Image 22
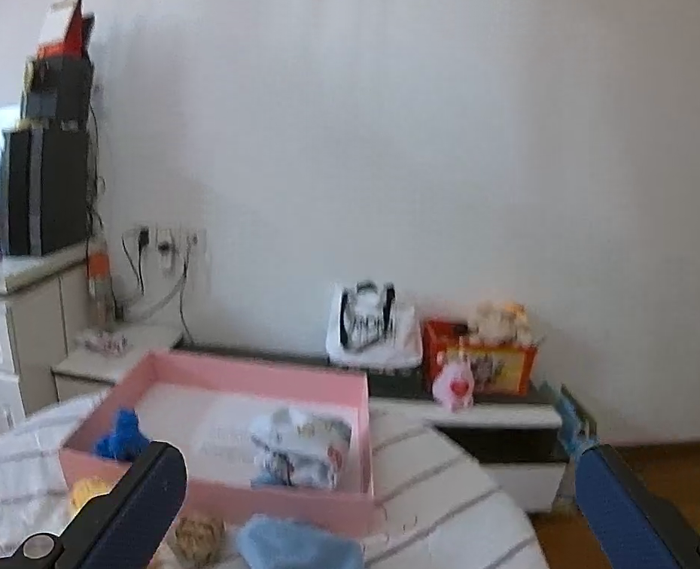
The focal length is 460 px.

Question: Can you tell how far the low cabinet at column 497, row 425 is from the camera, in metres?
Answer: ~1.21 m.

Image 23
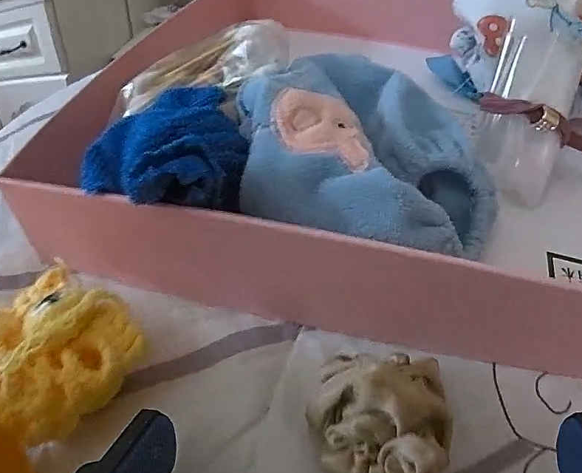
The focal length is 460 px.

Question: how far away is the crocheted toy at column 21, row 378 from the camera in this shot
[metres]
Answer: ~0.10 m.

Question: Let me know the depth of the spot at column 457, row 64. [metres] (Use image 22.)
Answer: ~1.35 m.

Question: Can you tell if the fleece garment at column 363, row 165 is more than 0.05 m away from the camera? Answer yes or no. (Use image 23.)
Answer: Yes.

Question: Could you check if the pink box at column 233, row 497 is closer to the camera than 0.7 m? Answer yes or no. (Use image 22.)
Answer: Yes.

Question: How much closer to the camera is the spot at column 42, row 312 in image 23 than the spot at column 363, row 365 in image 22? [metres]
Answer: 1.27 m.

